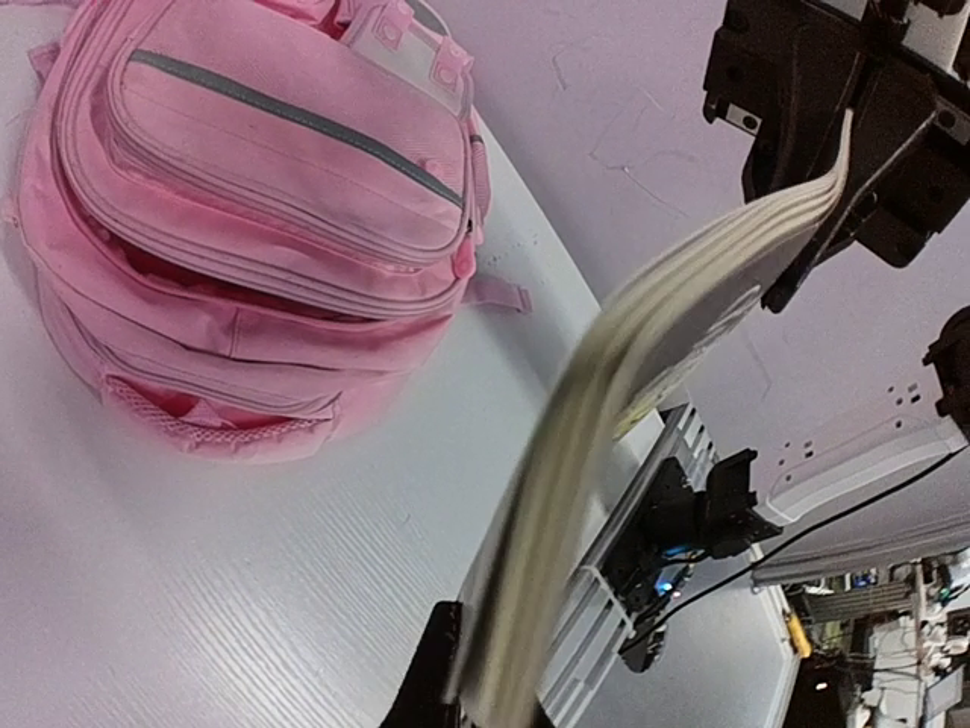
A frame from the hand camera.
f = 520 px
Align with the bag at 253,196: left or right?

left

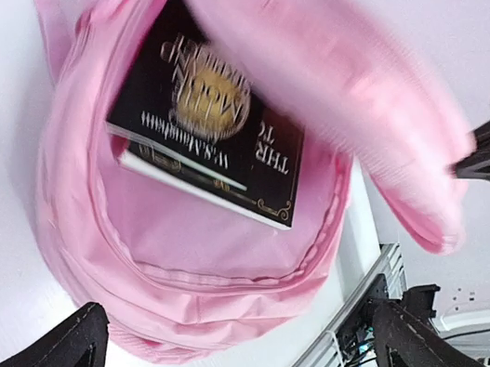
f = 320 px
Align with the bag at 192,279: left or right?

left

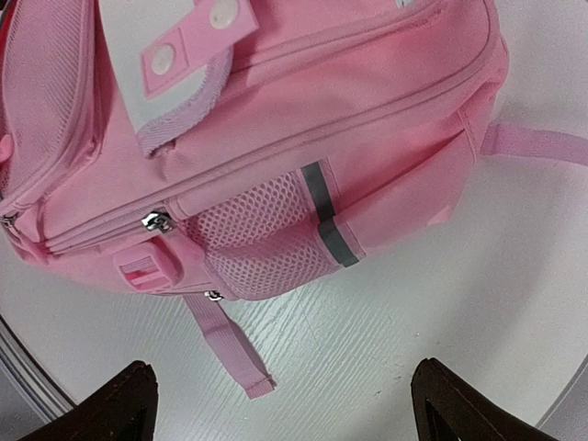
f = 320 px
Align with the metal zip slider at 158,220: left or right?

left

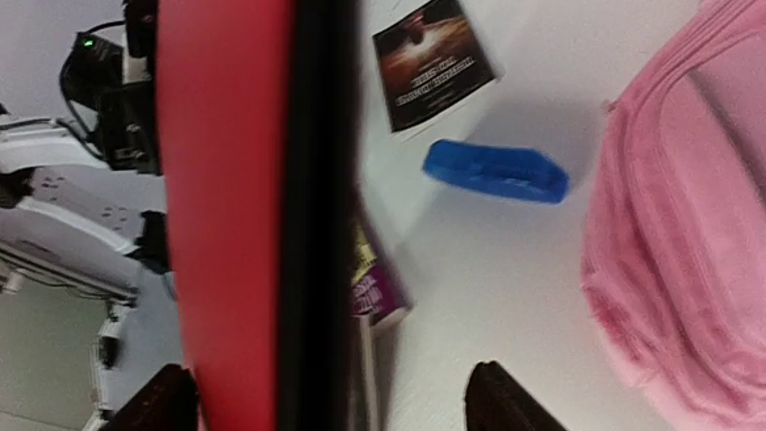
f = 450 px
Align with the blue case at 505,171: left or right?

right

